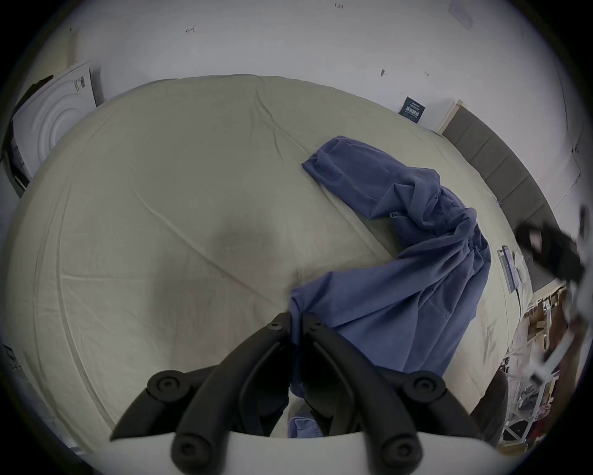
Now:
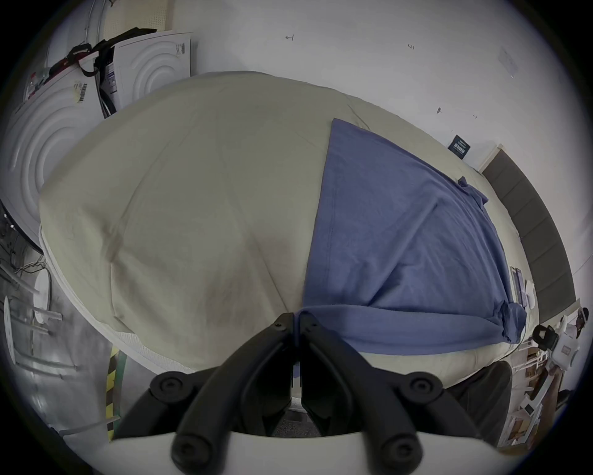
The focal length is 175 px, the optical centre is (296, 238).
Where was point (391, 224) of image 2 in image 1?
hidden
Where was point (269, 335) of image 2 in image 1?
on the gripper
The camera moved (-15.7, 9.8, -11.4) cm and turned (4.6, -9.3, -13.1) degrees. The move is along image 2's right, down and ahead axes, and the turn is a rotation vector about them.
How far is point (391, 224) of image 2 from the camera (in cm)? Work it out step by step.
Same point in image 1: hidden, so can't triangulate
Depth: about 21.2 cm
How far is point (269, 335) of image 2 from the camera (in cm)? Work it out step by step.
Same point in image 1: it moves with the camera, so can't triangulate
Depth: about 7.9 cm
